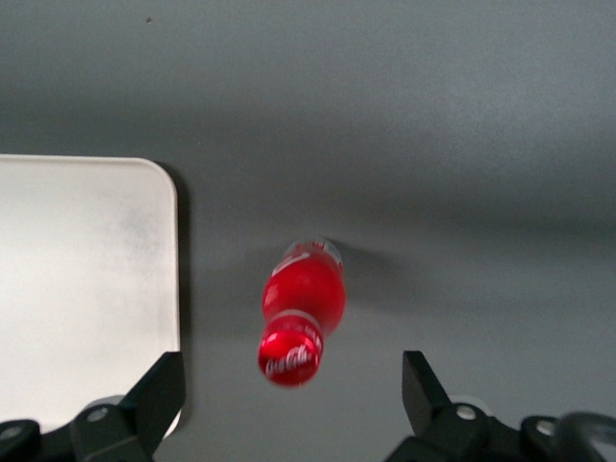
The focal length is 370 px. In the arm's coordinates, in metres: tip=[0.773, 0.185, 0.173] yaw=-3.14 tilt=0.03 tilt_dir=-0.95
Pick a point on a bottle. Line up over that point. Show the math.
Bottle: at (302, 302)
Where the gripper would land: (289, 358)
Offset right in the image ≈ 0.004 m
Offset up in the image ≈ 0.012 m
Image right, in the arm's axes = (cos(yaw), sin(yaw)) = (cos(-3.14), sin(-3.14)) = (-1.000, -0.002)
Image up, in the arm's axes = (-sin(yaw), cos(yaw)) = (0.002, -1.000)
Move = offset right * image right + offset up * image up = 0.004 * (-1.000, -0.002) + 0.012 * (0.002, -1.000) = (-0.004, -0.012) m
New position = tip + move = (0.773, 0.185) + (-0.004, -0.012) = (0.769, 0.173) m
Distance to move = sqrt((-0.004)^2 + (-0.012)^2) = 0.013 m
Lined up before moving (within 0.02 m)? 0.013 < 0.02, so yes
